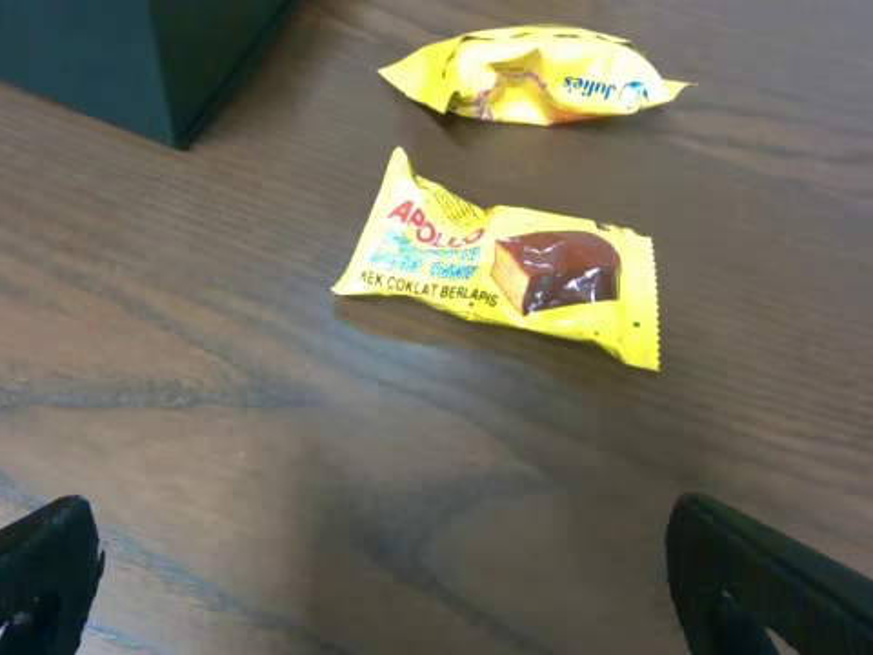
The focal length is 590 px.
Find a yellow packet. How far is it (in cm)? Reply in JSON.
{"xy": [550, 273], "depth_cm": 19.5}
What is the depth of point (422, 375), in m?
0.199
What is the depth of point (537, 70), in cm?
23.6
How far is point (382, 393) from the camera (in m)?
0.194
